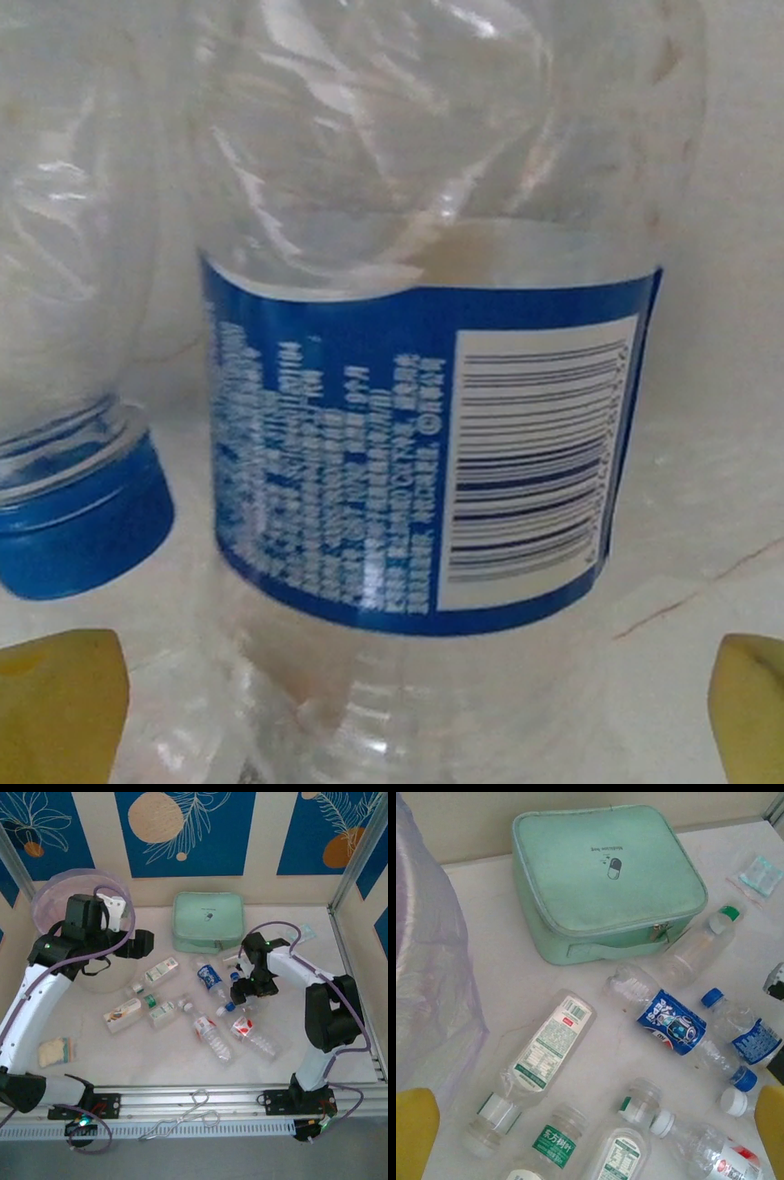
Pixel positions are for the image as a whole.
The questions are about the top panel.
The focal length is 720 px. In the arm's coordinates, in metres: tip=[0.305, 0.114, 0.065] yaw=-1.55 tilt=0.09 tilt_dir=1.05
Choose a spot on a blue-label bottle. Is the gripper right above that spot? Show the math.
Blue-label bottle: at (413, 448)
Going straight down, the gripper lands at: (419, 666)
Gap right in the image ≈ -0.001 m
Gap up in the image ≈ 0.035 m
Image right, in the arm's axes = (cos(yaw), sin(yaw)) = (cos(-1.55), sin(-1.55)) = (0.021, -1.000)
Image up, in the arm's axes = (-sin(yaw), cos(yaw)) = (1.000, 0.021)
Move = gap right × image right + gap up × image up = -0.001 × (0.021, -1.000) + 0.035 × (1.000, 0.021) = (0.035, 0.002) m
Target = tip + move = (0.305, 0.114) + (0.035, 0.002) = (0.340, 0.116) m
Distance to move = √(0.035² + 0.002²) = 0.035 m
Lined up (within 0.02 m)? 0.035 ≥ 0.02, so no
